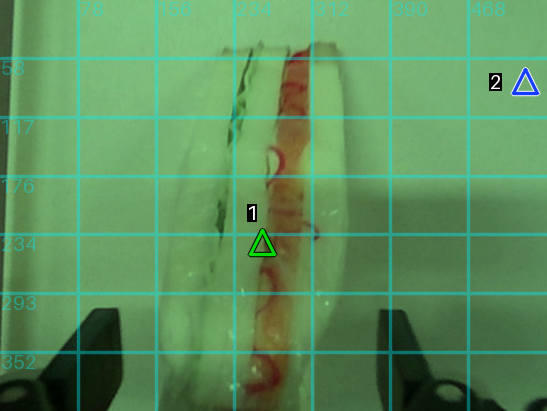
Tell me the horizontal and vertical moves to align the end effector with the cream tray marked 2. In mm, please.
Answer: Right: 106 mm and up: 67 mm
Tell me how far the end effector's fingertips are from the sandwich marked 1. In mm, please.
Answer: 25 mm
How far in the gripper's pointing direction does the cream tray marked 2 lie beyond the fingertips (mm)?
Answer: 78 mm
